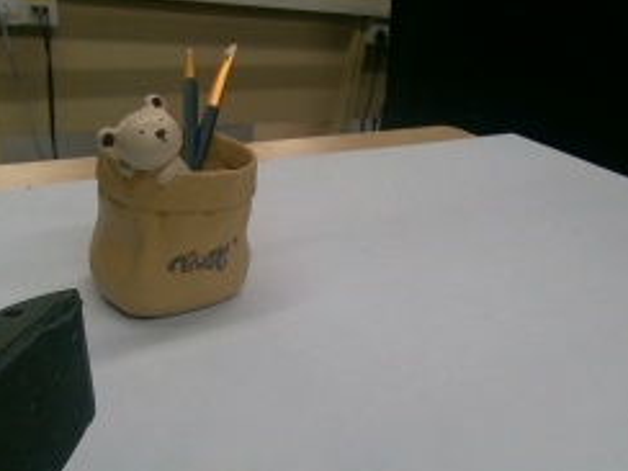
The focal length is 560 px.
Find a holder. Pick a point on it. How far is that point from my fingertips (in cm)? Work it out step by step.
Where the fingertips would meet: at (359, 335), depth ~ 11.2 cm
Holder: at (173, 225), depth ~ 25.7 cm
Ahead = object depth - fingertip depth = 25.7 - 11.2 = 14.5 cm
Right of the fingertips ~ -7.2 cm
Down from the fingertips ~ -4.2 cm
Total distance = sqrt(ahead**2 + right**2 + down**2) = sqrt(14.5**2 + (-7.2)**2 + (-4.2)**2) = 16.7 cm
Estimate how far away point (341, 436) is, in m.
0.233
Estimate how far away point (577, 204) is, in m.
0.524
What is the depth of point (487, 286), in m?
0.365
